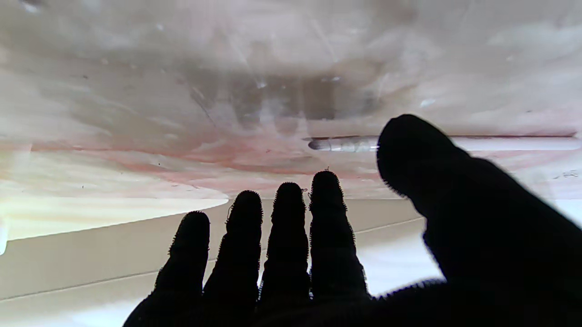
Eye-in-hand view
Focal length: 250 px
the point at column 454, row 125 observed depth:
134mm.
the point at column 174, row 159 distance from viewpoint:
177mm.
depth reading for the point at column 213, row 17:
65mm.
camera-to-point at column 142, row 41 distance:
72mm.
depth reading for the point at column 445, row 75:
92mm.
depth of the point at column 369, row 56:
81mm.
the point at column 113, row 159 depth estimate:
177mm.
